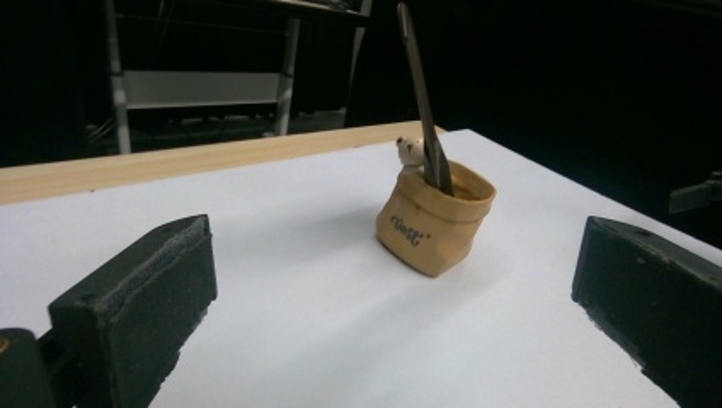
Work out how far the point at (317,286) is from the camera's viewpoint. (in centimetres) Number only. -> 27.7
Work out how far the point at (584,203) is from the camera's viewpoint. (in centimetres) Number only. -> 52.2
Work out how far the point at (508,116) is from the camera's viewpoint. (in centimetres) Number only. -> 147.0
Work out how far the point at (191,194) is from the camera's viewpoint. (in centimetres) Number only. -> 33.8
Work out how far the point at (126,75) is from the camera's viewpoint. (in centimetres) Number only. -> 142.3
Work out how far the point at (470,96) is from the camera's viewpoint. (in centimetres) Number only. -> 156.9
